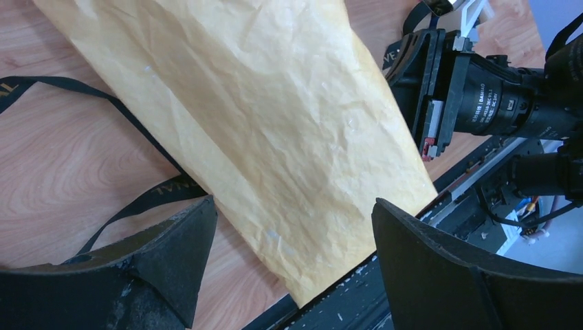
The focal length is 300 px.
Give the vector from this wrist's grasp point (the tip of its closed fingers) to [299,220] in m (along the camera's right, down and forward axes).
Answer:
(0.003, 0.021, 0.070)

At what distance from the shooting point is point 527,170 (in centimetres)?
42.8

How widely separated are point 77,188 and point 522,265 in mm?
253

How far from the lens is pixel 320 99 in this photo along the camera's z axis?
184mm

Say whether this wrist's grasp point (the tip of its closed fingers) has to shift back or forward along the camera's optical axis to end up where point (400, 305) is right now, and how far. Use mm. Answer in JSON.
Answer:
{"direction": "back", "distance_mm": 40}

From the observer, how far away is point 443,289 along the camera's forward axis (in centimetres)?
7.9

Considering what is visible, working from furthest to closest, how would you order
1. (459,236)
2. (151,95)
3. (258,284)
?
(459,236) > (258,284) > (151,95)

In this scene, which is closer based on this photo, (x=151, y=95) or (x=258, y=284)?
(x=151, y=95)

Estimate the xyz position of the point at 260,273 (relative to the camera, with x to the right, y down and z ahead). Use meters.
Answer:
(-0.033, 0.095, 0.266)

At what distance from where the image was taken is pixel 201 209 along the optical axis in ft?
0.411

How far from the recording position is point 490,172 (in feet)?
1.421

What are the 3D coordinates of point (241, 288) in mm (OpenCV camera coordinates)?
(-48, 105, 257)

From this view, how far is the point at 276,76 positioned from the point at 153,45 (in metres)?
0.077

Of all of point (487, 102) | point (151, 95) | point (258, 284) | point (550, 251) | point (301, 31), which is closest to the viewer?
point (301, 31)

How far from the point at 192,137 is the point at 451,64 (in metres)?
0.191

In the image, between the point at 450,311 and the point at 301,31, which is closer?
the point at 450,311

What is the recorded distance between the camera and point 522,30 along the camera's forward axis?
532 mm

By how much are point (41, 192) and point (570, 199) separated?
1.853 ft

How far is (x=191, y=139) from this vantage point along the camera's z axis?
0.204 m

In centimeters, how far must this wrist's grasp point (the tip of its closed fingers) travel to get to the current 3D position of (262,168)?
6.5

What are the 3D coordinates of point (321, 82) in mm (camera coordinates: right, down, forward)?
(15, -52, 180)

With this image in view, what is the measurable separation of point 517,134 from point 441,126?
0.232 ft

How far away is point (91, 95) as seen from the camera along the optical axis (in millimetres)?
219

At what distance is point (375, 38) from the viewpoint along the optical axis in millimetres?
360

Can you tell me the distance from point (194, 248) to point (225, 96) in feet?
0.342

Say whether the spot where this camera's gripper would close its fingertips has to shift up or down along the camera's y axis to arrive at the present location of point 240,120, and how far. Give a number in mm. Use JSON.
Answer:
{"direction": "up", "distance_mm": 48}

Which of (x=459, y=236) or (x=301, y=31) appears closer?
(x=301, y=31)
